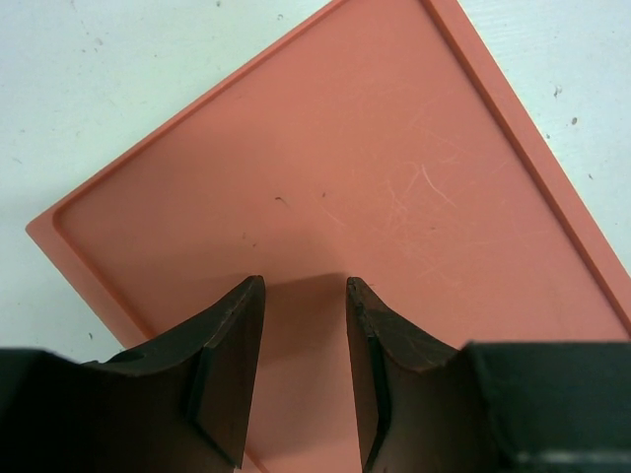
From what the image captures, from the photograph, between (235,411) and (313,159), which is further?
(313,159)

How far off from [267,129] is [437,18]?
0.245ft

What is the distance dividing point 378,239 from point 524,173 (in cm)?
6.3

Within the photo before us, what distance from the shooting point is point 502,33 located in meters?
0.287

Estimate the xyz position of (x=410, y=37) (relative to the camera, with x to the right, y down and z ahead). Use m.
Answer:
(0.034, -0.076, 0.142)

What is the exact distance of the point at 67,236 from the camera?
0.470 ft

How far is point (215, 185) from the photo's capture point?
14.5 centimetres

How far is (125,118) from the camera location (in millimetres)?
277

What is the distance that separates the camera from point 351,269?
15.3 cm

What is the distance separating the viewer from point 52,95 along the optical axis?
0.892ft

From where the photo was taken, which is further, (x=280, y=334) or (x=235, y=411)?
(x=280, y=334)

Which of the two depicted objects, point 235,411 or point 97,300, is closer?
point 235,411

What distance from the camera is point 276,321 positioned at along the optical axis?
15.3 centimetres

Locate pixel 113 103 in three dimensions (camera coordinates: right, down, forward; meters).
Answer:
(-0.147, -0.100, 0.275)

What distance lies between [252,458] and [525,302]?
13.0 cm

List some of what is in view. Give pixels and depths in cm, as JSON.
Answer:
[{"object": "flat lid", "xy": [325, 168], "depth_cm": 14.7}]

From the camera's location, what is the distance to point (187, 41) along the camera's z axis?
274mm

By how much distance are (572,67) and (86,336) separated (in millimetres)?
427
